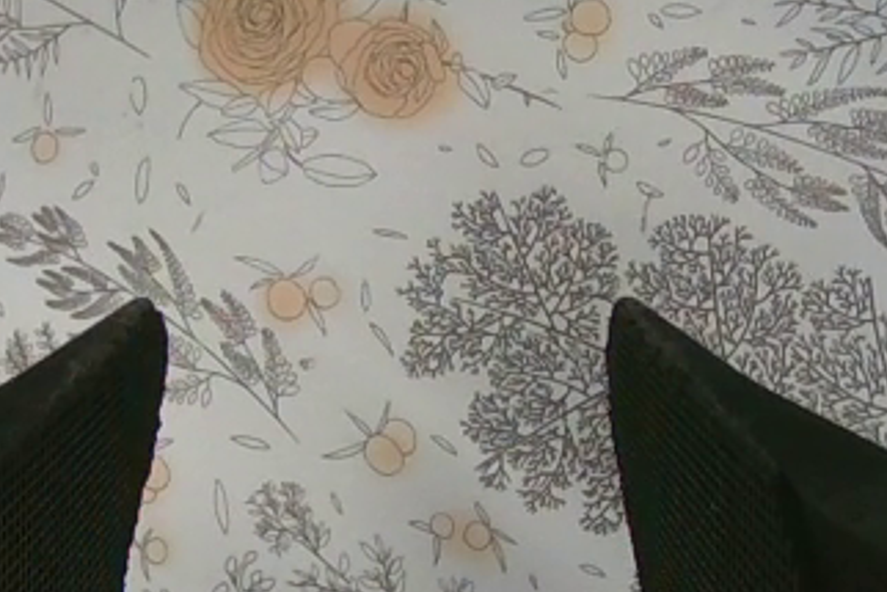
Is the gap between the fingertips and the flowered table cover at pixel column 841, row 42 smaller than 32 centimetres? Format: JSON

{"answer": true}

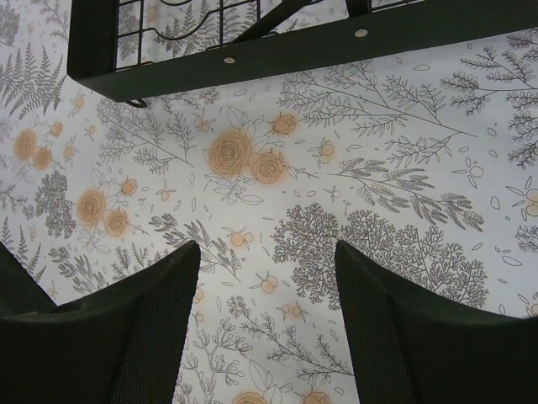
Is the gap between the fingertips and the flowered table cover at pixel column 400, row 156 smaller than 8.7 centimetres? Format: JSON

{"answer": false}

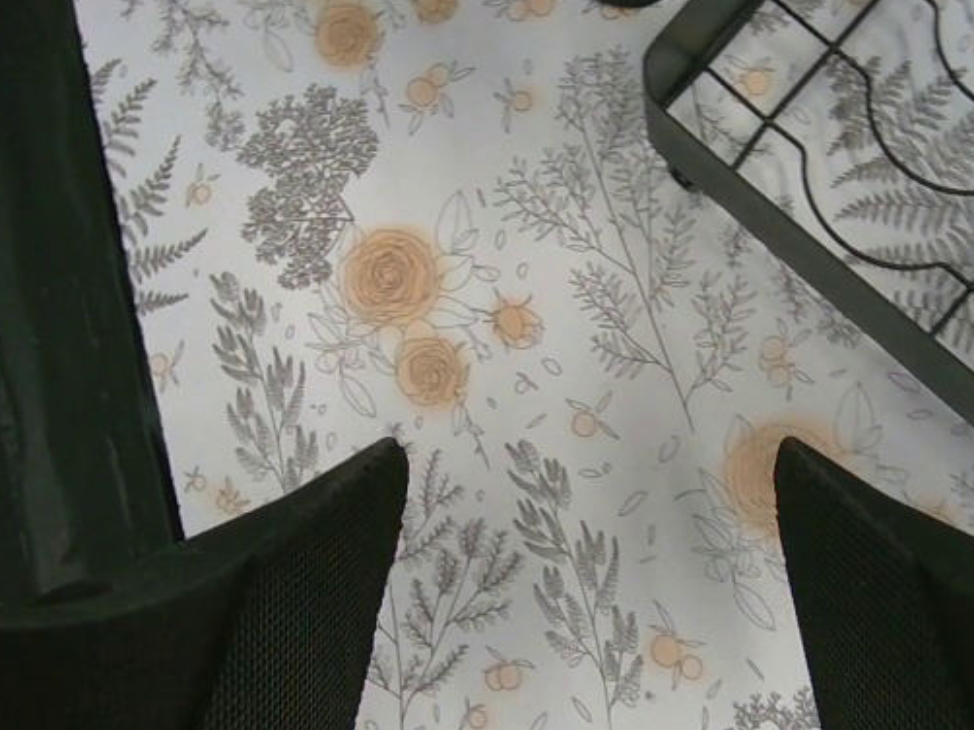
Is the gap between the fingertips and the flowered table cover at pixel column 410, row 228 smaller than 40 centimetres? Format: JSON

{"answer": true}

